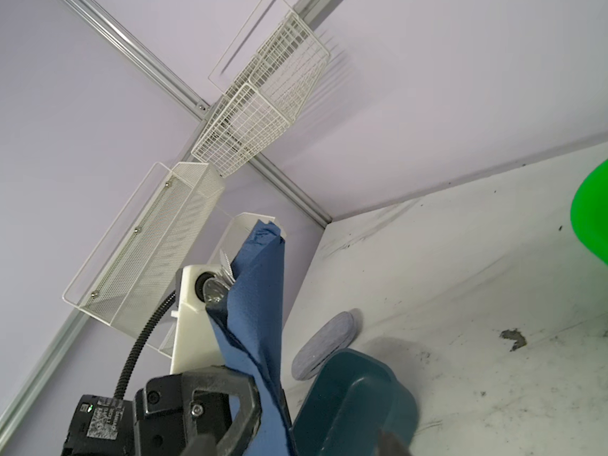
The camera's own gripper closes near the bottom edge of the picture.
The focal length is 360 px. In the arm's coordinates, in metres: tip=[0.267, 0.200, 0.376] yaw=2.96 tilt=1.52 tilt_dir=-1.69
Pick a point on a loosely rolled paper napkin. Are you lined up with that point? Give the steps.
Loosely rolled paper napkin: pixel (266, 323)
Spot straight below the gripper: below the picture
Offset right in the picture ≈ -0.035 m
Offset up in the picture ≈ 0.085 m
Picture right, in the arm's axes = (cos(yaw), sin(yaw)) = (cos(2.96), sin(2.96)) = (-0.984, 0.181)
Picture up, in the arm's axes = (-sin(yaw), cos(yaw)) = (-0.181, -0.984)
Move = offset right * picture right + offset up * picture up = -0.035 * (-0.984, 0.181) + 0.085 * (-0.181, -0.984) = (0.019, -0.090) m
Target = tip + move = (0.267, 0.200) + (0.019, -0.090) = (0.286, 0.110) m
Length of the move = sqrt(0.019^2 + (-0.090)^2) = 0.092 m
Lined up (within 0.02 m)? 0.092 >= 0.02, so no
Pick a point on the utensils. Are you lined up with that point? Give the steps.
Utensils: pixel (217, 285)
Spot straight below the gripper: below the picture
Offset right in the picture ≈ -0.084 m
Offset up in the picture ≈ 0.154 m
Picture right, in the arm's axes = (cos(yaw), sin(yaw)) = (cos(2.96), sin(2.96)) = (-0.984, 0.181)
Picture up, in the arm's axes = (-sin(yaw), cos(yaw)) = (-0.181, -0.984)
Move = offset right * picture right + offset up * picture up = -0.084 * (-0.984, 0.181) + 0.154 * (-0.181, -0.984) = (0.055, -0.167) m
Target = tip + move = (0.267, 0.200) + (0.055, -0.167) = (0.322, 0.033) m
Length of the move = sqrt(0.055^2 + (-0.167)^2) = 0.176 m
Lined up (within 0.02 m)? 0.176 >= 0.02, so no
